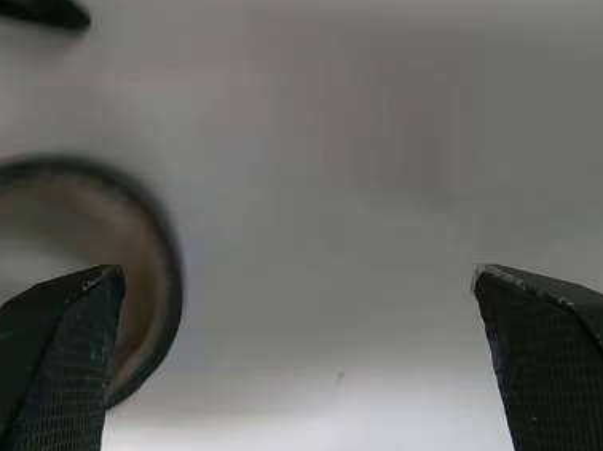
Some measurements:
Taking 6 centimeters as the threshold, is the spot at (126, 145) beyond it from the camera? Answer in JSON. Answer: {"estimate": true}
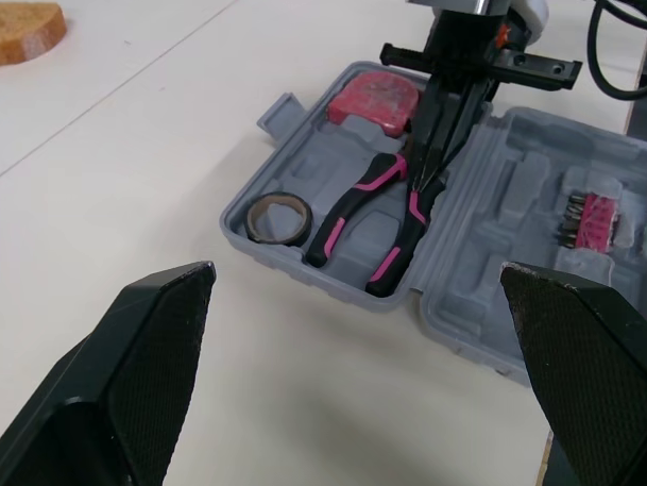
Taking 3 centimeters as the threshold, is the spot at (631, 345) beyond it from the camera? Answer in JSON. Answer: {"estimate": true}
